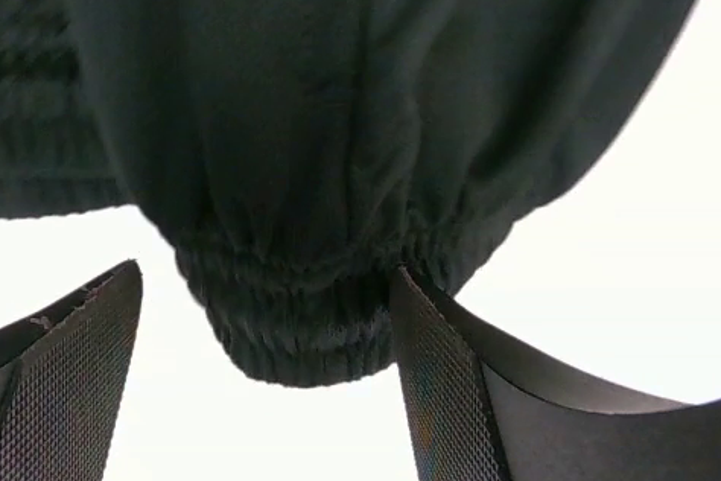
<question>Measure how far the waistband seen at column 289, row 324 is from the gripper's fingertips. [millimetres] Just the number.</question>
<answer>15</answer>
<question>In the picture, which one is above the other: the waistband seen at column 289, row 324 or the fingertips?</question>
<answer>the fingertips</answer>
